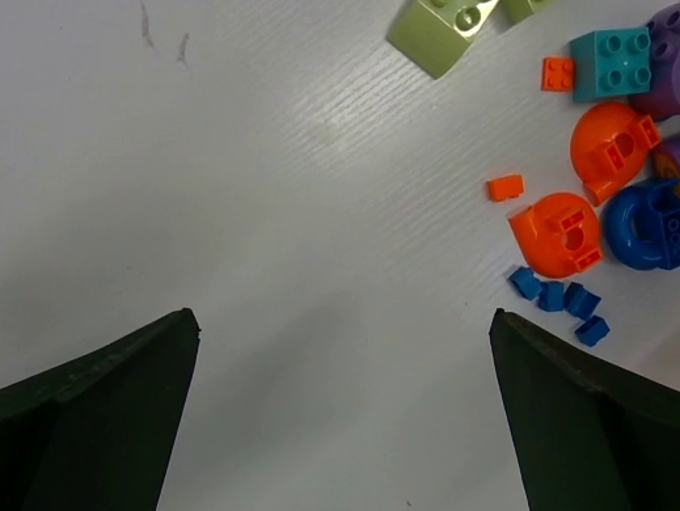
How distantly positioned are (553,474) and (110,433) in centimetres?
8.9

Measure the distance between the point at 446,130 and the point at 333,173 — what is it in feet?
0.201

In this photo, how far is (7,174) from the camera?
0.226 m

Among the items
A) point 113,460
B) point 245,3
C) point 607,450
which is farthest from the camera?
point 245,3

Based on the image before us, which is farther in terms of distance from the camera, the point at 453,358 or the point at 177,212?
the point at 453,358

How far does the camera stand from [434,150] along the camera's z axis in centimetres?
25.7

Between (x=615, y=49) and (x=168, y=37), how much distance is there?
0.211 metres

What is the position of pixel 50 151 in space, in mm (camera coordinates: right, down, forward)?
(-125, -45, 228)

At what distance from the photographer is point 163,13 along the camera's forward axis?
0.745 ft

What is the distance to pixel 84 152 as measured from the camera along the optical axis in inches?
9.05

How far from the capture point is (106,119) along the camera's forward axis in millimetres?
230

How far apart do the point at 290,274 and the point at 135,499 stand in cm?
14.8

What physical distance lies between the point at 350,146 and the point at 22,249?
0.154 m

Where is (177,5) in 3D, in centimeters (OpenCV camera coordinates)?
(-7.1, -10.9, 22.8)

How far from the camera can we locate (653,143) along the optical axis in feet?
0.850

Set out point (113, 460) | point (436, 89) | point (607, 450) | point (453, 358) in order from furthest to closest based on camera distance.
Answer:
point (453, 358) → point (436, 89) → point (113, 460) → point (607, 450)

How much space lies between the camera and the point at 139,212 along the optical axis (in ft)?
0.779

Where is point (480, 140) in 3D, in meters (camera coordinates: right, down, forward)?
(0.072, -0.059, 0.260)

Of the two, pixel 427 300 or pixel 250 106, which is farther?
pixel 427 300

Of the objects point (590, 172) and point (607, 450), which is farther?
point (590, 172)

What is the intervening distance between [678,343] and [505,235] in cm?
13.8

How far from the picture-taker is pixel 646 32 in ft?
0.810

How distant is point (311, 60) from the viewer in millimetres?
240
